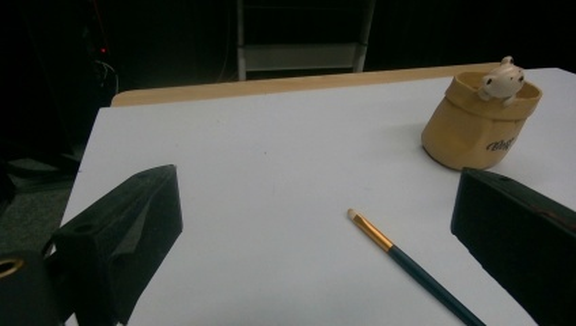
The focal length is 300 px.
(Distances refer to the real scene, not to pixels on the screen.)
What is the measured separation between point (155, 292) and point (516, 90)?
0.299 metres

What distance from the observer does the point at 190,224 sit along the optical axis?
0.216m

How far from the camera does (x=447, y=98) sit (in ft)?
0.922

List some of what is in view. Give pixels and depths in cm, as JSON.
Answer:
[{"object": "thin dark-handled paintbrush", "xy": [408, 261], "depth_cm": 19.8}]

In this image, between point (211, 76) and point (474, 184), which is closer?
point (474, 184)

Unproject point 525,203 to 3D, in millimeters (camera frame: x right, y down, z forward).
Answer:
(57, 10, 71)

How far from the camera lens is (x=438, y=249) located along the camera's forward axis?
0.699 feet

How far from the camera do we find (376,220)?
23.2 cm

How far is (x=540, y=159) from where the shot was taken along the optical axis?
12.44 inches

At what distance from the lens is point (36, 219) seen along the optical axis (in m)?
1.051

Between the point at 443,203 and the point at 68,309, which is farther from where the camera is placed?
the point at 443,203

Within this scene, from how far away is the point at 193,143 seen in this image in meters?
0.301

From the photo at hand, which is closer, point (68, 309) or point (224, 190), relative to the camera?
point (68, 309)

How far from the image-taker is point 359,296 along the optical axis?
0.180 m

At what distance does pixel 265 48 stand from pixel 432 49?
93.0cm

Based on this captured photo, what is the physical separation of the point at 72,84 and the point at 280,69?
3.477 feet

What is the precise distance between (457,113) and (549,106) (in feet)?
0.928

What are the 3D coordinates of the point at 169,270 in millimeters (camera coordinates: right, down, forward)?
(-75, 68, 186)
